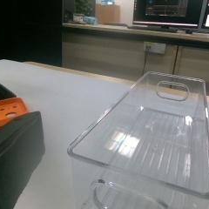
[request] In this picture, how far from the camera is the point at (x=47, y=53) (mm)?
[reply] 1493 mm
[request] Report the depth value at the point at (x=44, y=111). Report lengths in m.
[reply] 0.347 m
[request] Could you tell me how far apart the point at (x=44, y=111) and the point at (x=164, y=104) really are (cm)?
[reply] 22.2 cm
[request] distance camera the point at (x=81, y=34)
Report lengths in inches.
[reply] 51.4 in
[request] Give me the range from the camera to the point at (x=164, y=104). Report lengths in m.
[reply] 0.349 m
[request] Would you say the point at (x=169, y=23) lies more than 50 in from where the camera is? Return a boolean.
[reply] True
